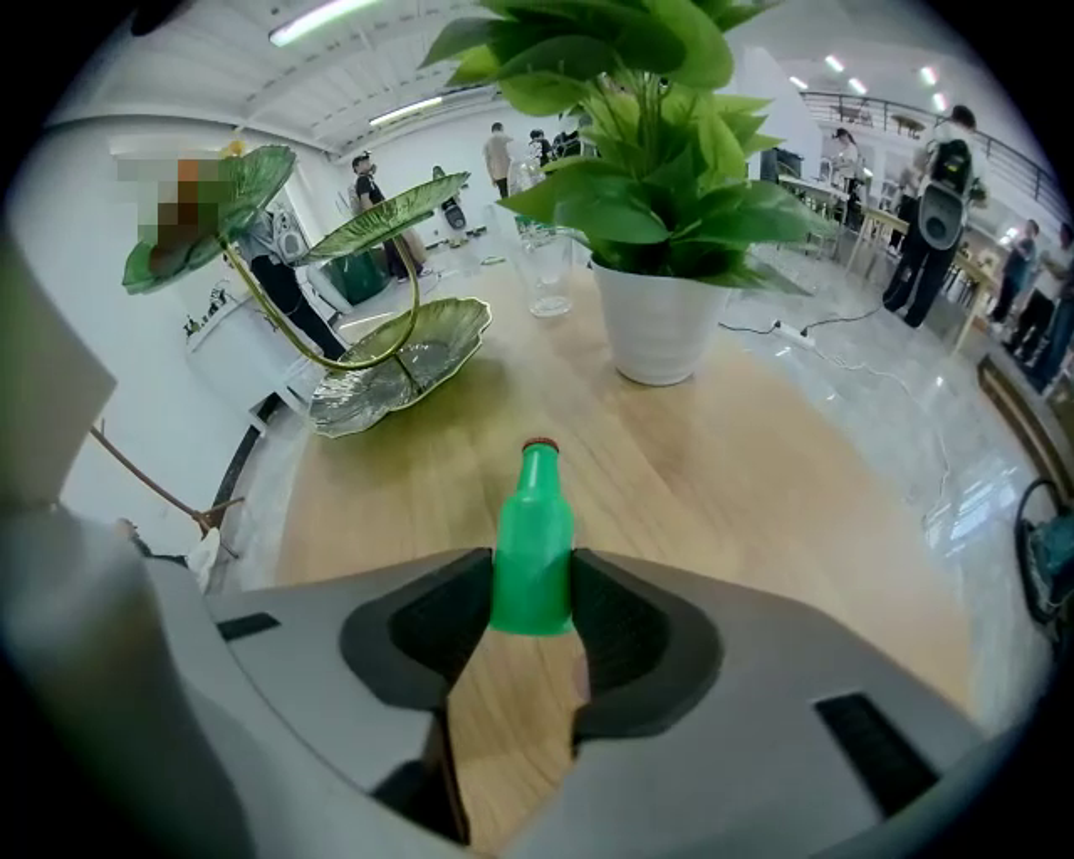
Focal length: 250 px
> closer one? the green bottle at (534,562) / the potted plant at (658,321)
The green bottle.
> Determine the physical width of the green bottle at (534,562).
3.3 cm.
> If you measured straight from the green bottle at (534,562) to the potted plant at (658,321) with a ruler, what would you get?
15.9 cm.
